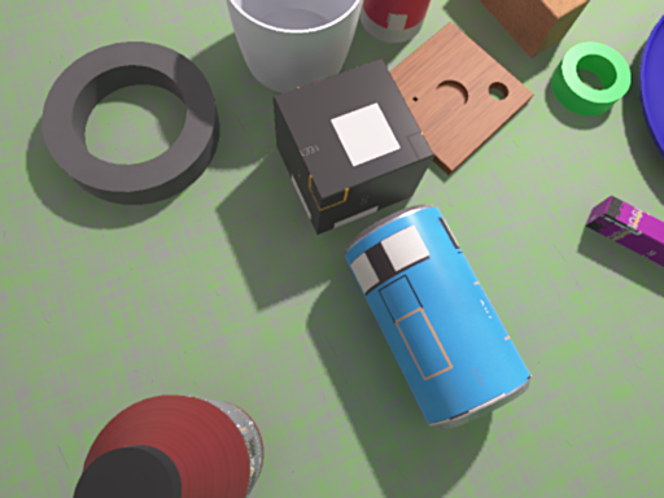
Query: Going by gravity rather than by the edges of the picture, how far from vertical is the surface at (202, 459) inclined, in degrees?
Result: 29
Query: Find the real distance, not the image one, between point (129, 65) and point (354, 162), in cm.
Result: 18.3
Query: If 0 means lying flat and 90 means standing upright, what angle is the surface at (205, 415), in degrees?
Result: 61
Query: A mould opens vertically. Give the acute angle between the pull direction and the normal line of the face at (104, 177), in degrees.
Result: 0
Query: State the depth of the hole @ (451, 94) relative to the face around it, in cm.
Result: 0.5
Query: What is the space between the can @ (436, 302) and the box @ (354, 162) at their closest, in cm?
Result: 2.2
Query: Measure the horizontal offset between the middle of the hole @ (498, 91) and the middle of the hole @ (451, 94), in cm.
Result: 3.6
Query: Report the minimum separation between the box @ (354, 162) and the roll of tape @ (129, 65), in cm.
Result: 4.2
